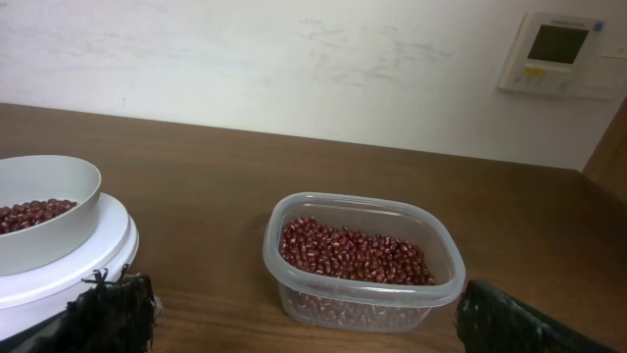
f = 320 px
From where the picture was taken, the bowl @ (327,302) is about 242 mm away.
The width across the bowl @ (327,302) works out to 156 mm.
